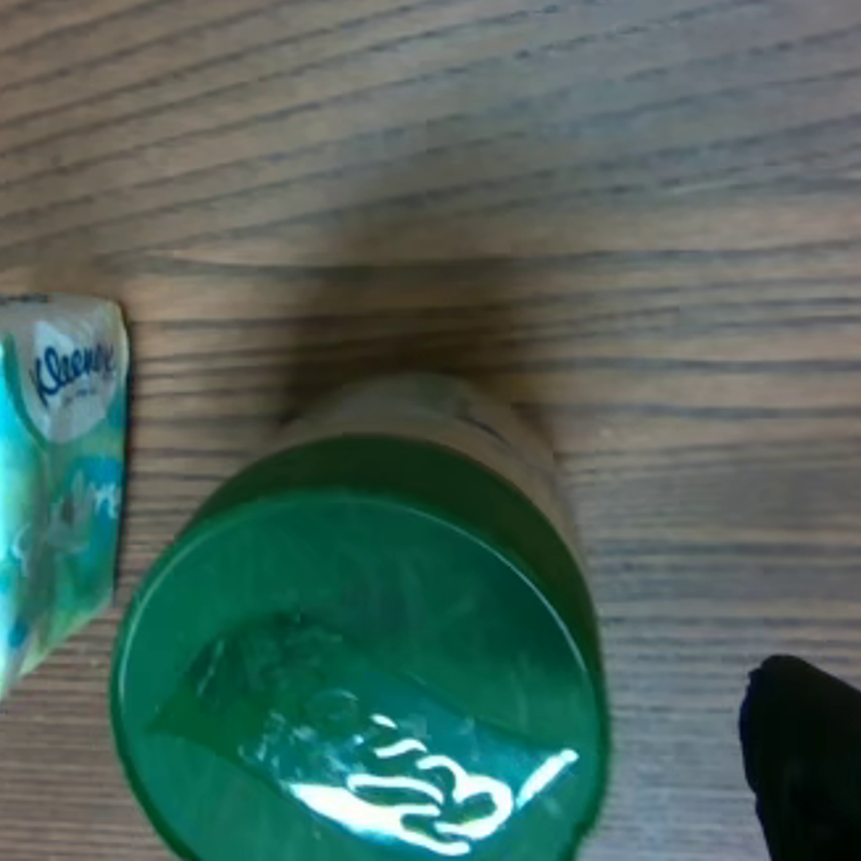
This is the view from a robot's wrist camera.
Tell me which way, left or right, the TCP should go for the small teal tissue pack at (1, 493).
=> Left, no doubt.
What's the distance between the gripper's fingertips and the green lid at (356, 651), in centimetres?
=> Estimated at 1.2 cm.
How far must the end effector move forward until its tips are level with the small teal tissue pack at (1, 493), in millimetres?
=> Around 57 mm forward.
